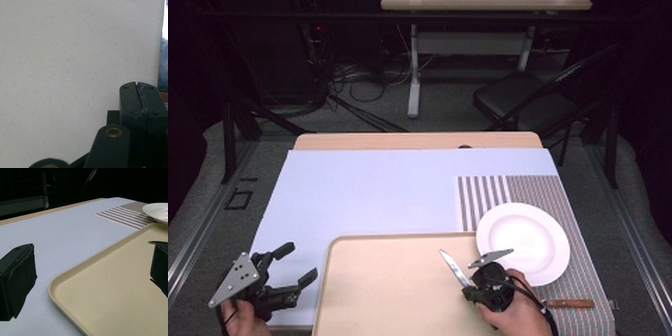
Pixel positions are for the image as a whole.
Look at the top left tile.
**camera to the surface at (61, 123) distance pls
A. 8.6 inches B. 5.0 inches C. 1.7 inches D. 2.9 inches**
B

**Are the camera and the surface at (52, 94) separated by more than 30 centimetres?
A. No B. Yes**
A

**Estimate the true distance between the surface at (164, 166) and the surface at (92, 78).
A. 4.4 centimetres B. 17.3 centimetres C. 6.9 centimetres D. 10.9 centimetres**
C

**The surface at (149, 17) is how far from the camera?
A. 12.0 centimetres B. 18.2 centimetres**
A

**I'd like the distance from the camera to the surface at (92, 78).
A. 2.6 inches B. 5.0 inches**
B

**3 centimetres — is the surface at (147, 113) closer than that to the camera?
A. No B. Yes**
A

